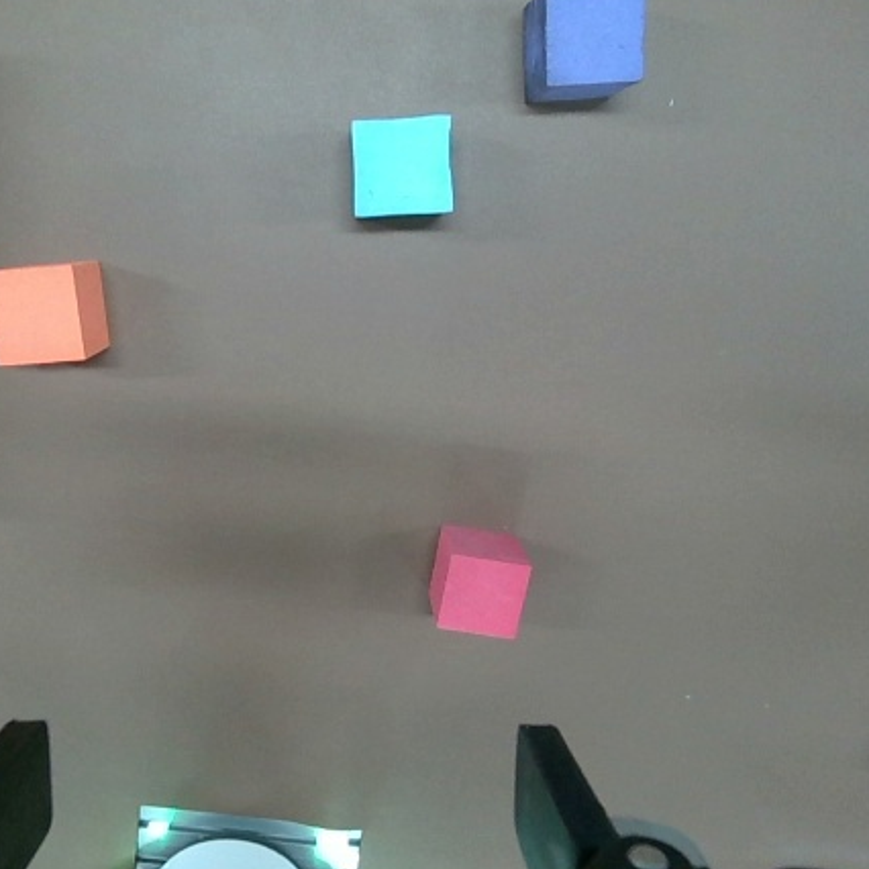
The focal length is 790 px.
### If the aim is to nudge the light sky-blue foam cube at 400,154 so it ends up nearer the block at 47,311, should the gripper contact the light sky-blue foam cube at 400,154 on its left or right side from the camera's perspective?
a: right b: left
a

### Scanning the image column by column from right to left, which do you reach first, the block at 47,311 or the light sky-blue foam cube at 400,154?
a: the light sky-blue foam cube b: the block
a

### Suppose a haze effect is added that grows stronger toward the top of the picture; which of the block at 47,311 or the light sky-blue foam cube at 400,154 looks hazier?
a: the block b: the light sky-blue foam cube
b

